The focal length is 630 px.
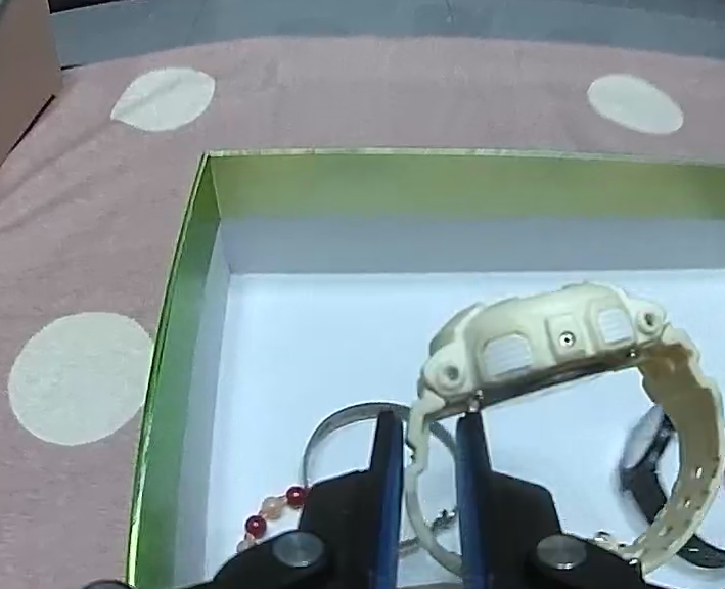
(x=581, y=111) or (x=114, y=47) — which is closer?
(x=581, y=111)

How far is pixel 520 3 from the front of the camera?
1.461m

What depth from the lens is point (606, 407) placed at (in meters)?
0.248

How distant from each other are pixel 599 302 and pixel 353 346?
0.551 feet

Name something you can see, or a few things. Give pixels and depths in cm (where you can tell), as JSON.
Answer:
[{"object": "cream watch", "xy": [549, 337], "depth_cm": 10.4}, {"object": "silver bangle", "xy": [331, 425]}, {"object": "red bead bracelet", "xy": [273, 511]}, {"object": "green box", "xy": [498, 169], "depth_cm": 24.4}]

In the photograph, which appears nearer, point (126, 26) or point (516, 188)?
point (516, 188)

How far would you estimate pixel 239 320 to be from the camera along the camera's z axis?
274mm

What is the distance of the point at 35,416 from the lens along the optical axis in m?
0.242

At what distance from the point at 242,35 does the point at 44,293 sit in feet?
3.887

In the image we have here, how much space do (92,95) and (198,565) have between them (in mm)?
323

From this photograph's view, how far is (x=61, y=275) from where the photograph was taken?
11.44 inches

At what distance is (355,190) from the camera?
0.823 ft

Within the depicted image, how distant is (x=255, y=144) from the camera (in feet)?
1.156

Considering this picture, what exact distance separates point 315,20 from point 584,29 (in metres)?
0.663

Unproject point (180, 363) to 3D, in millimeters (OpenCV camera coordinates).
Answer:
(-60, 23, 199)

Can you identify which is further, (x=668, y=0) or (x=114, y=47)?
(x=668, y=0)

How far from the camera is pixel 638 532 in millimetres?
212

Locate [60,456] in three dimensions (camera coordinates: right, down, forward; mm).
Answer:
(-125, 67, 231)
